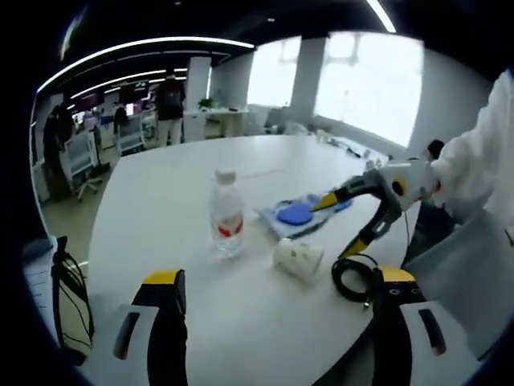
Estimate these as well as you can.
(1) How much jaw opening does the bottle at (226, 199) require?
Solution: 5.4 centimetres
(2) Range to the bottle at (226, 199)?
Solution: 25.6 centimetres
